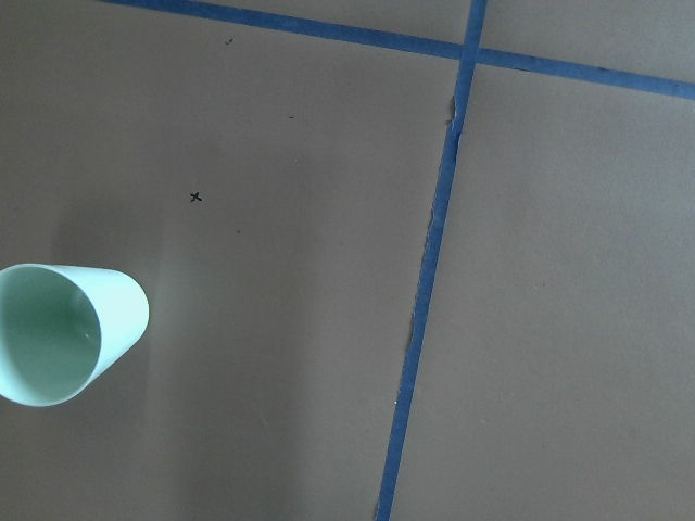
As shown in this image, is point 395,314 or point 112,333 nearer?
point 112,333

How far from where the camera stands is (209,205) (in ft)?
1.122

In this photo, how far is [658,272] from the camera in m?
0.338

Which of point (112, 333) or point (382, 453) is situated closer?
point (112, 333)

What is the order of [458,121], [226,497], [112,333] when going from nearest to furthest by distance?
[112,333] → [458,121] → [226,497]

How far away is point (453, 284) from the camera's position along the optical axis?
0.342 meters

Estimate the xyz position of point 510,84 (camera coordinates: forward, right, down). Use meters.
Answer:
(0.332, 0.107, -0.116)

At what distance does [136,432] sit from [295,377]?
0.120m

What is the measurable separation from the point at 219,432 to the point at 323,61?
0.265 meters

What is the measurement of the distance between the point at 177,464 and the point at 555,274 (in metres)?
0.294

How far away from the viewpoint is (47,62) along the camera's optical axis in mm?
338

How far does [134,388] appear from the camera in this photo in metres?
0.352

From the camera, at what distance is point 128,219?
0.344m

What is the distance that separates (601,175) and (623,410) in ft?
0.532

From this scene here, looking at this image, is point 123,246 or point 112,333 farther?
point 123,246

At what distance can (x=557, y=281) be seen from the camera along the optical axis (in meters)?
0.340

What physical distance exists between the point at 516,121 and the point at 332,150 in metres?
0.123

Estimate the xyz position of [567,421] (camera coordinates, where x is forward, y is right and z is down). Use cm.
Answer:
(34.6, 15.1, 11.2)

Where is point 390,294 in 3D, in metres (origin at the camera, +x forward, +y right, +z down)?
(0.343, 0.028, 0.025)

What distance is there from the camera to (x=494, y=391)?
13.63 inches

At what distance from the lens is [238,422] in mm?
352

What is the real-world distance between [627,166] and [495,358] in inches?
6.12

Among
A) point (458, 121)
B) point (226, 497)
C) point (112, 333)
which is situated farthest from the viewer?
point (226, 497)
